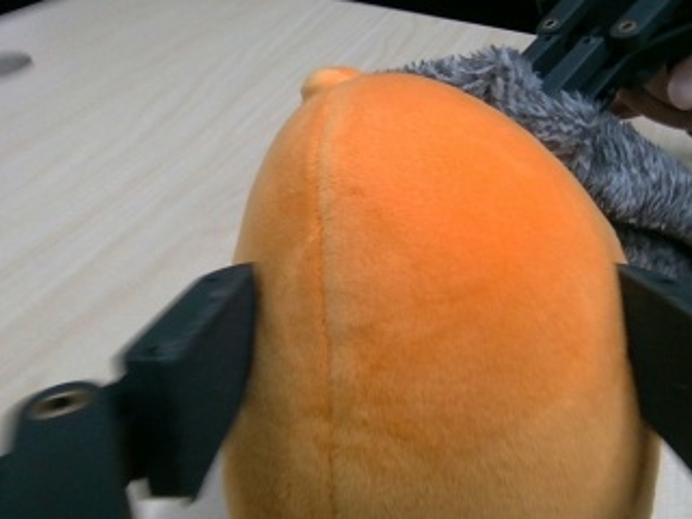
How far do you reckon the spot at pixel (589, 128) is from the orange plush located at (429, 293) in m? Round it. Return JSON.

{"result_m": 0.09}

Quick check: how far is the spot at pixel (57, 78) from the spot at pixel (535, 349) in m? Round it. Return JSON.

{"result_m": 0.41}

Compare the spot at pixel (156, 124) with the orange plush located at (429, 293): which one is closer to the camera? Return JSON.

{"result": "orange plush located at (429, 293)"}

